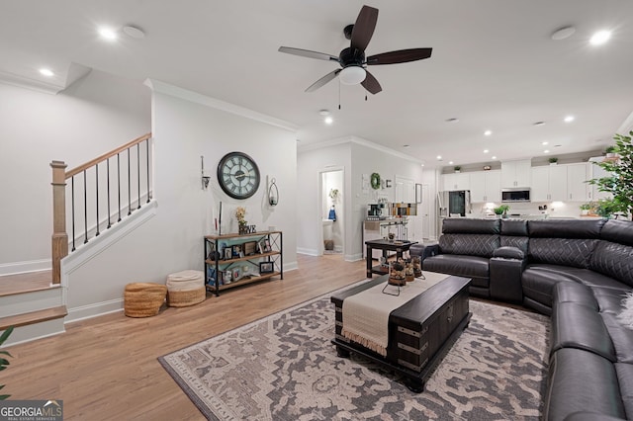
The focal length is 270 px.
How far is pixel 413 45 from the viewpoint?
2691mm

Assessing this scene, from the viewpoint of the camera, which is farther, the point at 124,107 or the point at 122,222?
the point at 124,107

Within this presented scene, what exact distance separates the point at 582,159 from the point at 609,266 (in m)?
6.92

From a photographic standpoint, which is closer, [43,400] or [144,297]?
[43,400]

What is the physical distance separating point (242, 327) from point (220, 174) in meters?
2.30

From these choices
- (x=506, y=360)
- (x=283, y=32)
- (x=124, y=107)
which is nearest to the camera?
(x=506, y=360)

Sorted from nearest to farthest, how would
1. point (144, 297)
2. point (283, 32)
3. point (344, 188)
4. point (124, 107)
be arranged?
point (283, 32)
point (144, 297)
point (124, 107)
point (344, 188)

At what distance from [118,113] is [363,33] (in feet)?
13.0

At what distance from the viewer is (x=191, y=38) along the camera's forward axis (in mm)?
2543

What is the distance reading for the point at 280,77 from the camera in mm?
3299

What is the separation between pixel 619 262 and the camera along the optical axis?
2.66 metres

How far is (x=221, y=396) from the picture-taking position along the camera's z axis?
5.68ft

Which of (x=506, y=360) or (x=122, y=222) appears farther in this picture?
(x=122, y=222)

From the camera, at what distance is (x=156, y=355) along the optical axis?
222cm

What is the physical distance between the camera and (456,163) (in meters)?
9.43

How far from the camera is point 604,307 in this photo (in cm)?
206

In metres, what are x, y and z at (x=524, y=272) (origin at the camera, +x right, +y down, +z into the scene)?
(2.46, 0.73, 3.17)

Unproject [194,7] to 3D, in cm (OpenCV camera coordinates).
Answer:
(-98, -163, 215)

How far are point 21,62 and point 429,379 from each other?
5072mm

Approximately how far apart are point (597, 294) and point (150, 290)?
14.5 feet

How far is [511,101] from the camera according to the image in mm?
4066

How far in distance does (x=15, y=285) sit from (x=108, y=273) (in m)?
0.83

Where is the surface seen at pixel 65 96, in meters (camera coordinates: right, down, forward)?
(-3.47, -1.58, 3.71)
